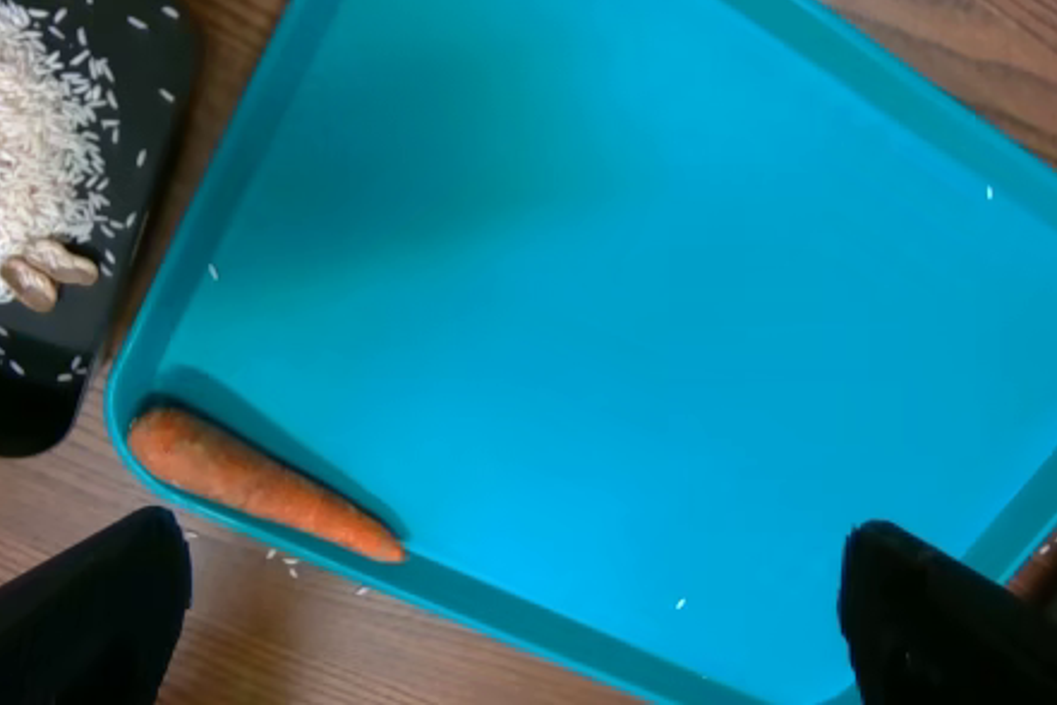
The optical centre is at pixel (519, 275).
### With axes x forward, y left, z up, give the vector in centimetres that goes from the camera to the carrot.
(30.5, 12.9, -6.9)

